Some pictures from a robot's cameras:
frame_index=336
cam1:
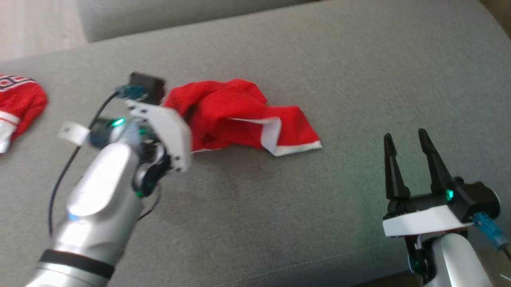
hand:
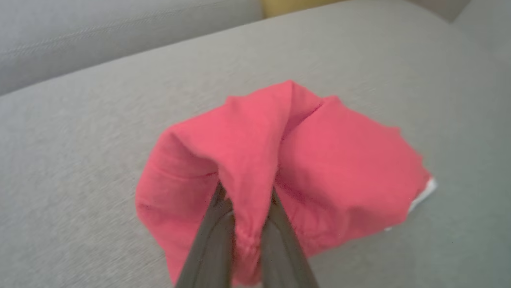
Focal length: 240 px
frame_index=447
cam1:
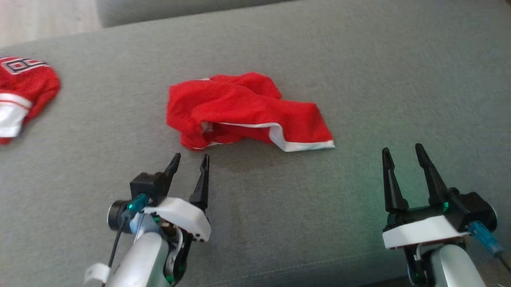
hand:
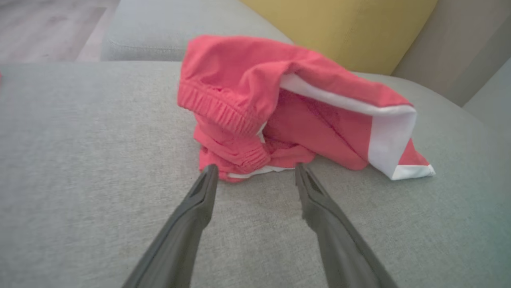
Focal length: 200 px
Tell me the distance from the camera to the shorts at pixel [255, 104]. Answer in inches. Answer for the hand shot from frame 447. around 4.4 inches
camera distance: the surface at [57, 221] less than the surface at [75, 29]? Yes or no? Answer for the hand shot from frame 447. yes
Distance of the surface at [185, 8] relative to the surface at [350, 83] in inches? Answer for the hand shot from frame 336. around 13.0 inches
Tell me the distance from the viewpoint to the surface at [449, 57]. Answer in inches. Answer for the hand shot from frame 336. around 15.7 inches
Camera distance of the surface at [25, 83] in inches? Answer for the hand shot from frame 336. around 13.2 inches
